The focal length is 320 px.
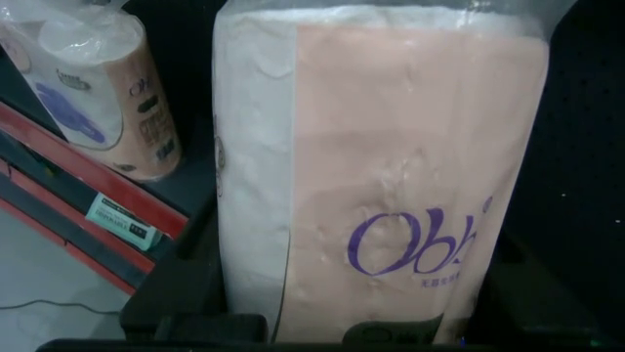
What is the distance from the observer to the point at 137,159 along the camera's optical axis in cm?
36.8

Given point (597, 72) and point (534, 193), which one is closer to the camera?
point (597, 72)

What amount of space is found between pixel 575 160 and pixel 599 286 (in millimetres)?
204

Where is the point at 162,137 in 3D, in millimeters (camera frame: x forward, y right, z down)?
(367, -171, -44)

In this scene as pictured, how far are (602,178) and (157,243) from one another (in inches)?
32.49

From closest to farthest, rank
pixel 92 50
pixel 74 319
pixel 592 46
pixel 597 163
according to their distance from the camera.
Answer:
1. pixel 92 50
2. pixel 592 46
3. pixel 597 163
4. pixel 74 319

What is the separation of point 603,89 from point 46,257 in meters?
1.553

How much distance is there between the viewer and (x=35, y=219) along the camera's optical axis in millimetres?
1119

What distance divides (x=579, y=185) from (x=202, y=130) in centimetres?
51.2

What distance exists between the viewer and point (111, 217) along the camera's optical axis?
736 mm

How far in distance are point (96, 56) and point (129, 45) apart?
2.8 cm

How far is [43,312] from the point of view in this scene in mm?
1076

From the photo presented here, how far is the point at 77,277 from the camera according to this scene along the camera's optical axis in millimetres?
1129

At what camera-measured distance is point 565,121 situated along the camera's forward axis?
375 mm

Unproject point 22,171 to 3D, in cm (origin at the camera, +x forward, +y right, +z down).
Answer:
(80.4, -72.8, -1.1)

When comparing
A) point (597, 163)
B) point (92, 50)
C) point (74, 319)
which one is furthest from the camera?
point (74, 319)

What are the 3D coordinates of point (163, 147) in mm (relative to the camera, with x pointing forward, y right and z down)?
(377, -175, -34)

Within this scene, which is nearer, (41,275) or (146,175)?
(146,175)

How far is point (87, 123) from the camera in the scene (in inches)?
12.80

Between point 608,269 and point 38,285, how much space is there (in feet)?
5.051

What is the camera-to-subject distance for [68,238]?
111.6 cm

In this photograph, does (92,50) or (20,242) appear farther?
(20,242)

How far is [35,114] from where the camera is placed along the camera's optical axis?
1.462 feet
